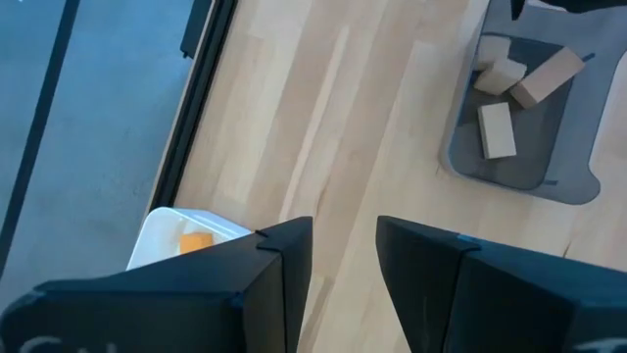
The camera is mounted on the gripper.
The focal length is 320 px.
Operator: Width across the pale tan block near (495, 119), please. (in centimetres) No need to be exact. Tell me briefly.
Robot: Close to 3 cm.
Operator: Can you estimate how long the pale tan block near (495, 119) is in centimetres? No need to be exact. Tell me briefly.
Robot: Estimated 6 cm.
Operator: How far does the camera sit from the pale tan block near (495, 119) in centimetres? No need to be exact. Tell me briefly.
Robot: 36 cm or so.
